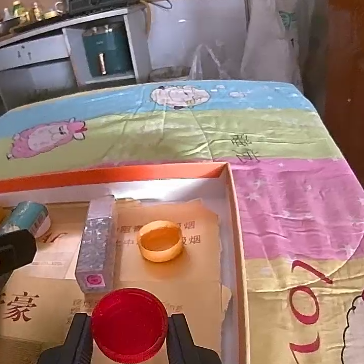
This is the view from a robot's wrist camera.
[INFO] shallower of the round red cap at <130, 326> and the spot at <103, 235>: round red cap at <130, 326>
[INFO] the spot at <251, 292> depth (cm): 18
[INFO] distance to the spot at <204, 46> minus distance to the spot at <220, 285> (cm): 98
[INFO] depth at the spot at <80, 177> (cm): 25
[INFO] the spot at <342, 35> distance from lens (cm): 70
